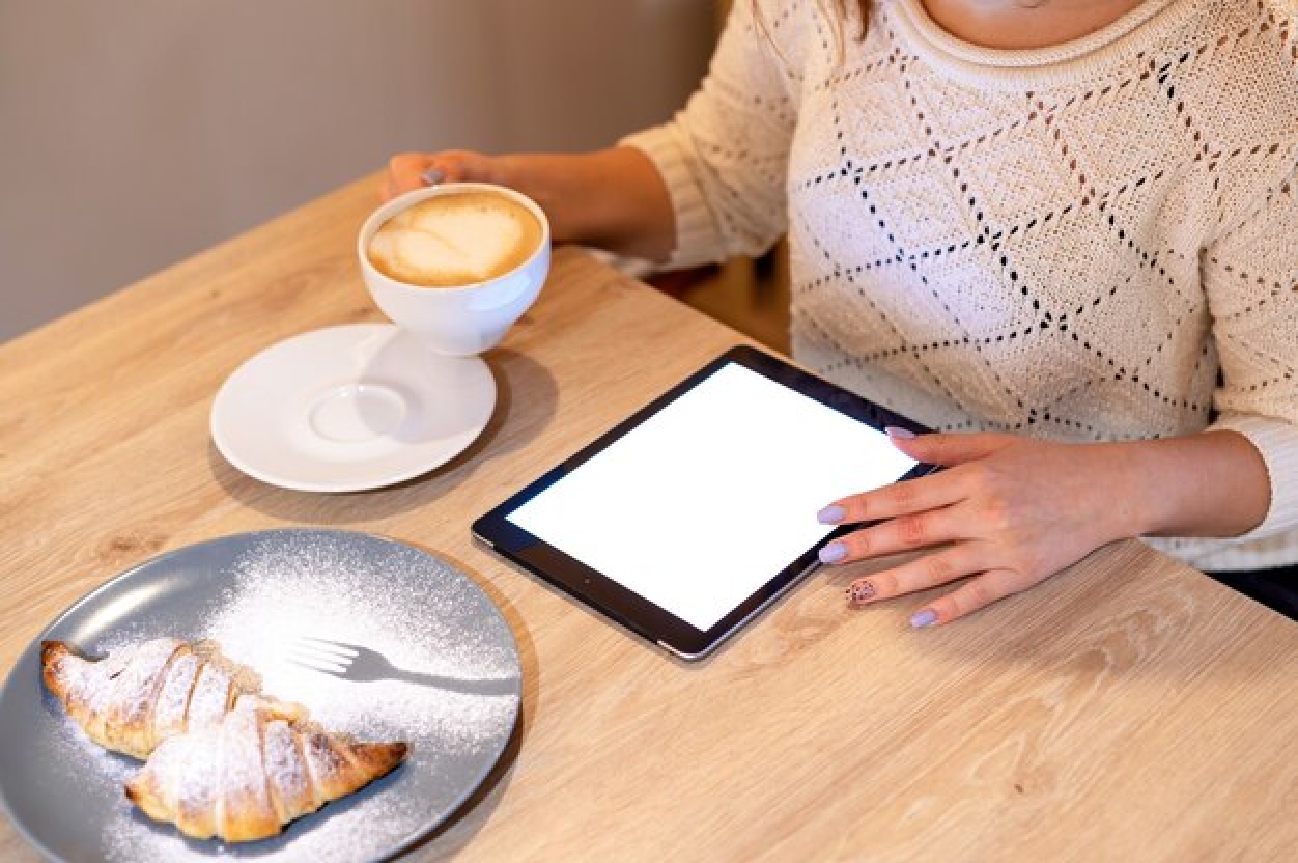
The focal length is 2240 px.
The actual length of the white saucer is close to 158 millimetres.
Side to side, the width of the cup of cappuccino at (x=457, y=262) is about 103 millimetres.
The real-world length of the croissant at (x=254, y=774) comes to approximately 127 millimetres.
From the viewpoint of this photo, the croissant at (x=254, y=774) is 1011 millimetres away.
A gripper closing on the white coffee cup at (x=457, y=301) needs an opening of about 97 millimetres.
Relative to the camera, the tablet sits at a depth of 1171 millimetres.
